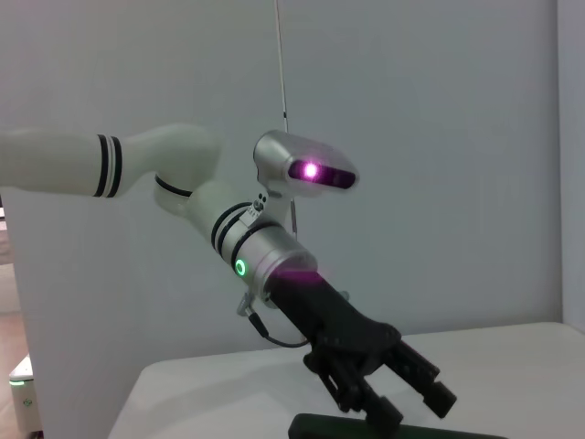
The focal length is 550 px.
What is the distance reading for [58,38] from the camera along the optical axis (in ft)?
2.278

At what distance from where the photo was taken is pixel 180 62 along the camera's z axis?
0.704 meters

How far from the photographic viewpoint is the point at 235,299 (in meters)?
0.770

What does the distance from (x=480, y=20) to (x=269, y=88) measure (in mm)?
286

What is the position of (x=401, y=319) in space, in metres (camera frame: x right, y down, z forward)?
(0.147, 0.141, 0.790)

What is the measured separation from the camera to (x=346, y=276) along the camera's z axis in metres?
0.772

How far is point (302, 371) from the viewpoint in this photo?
2.298ft

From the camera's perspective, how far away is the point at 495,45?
0.730 meters

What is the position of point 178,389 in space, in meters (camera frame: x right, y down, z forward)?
(-0.146, 0.205, 0.679)

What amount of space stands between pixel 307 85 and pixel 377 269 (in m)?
0.268

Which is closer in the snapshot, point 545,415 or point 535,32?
point 545,415

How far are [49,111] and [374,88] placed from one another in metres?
0.416

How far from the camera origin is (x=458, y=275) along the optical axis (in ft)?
2.583

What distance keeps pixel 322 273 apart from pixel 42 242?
1.238 ft

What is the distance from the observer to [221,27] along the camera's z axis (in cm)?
69.8

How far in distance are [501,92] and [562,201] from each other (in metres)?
0.176

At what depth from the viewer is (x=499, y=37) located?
0.729 m

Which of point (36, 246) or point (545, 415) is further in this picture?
point (36, 246)

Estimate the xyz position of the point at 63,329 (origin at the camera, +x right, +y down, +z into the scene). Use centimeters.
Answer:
(-32.4, 15.0, 77.0)

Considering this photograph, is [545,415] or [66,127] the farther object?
[66,127]

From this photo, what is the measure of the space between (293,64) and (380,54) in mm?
113
